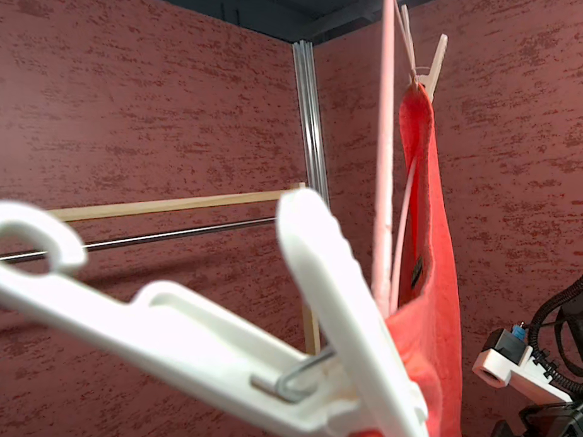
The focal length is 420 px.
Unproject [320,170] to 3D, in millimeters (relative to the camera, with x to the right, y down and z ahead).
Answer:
(80, -111, 1086)

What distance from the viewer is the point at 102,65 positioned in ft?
2.488

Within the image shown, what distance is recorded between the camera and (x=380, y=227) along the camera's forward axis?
3.64 inches

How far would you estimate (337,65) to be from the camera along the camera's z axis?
1039mm

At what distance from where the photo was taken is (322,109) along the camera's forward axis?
3.554ft

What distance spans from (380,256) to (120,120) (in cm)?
75.7

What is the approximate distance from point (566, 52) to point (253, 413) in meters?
0.843

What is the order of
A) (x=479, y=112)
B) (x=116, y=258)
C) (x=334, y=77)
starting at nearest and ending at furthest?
(x=116, y=258) < (x=479, y=112) < (x=334, y=77)

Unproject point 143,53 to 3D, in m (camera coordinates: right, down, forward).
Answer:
(-0.239, -0.261, 0.808)

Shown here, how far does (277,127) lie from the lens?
1027 mm

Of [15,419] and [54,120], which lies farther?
[54,120]

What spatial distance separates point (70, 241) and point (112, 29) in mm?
784

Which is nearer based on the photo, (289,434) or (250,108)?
(289,434)

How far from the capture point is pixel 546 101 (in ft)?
2.333

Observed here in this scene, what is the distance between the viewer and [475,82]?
2.635 feet

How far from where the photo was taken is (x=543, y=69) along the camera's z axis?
2.333ft

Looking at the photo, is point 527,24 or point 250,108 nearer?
point 527,24

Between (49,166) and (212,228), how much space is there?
0.271 m

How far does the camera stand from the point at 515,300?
78.1cm

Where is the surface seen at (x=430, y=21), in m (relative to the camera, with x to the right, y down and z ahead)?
(0.291, -0.381, 0.860)

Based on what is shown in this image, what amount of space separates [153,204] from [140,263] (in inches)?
11.44

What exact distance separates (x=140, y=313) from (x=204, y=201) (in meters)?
0.498

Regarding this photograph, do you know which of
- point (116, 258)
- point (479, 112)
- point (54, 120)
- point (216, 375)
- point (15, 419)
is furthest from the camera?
point (479, 112)
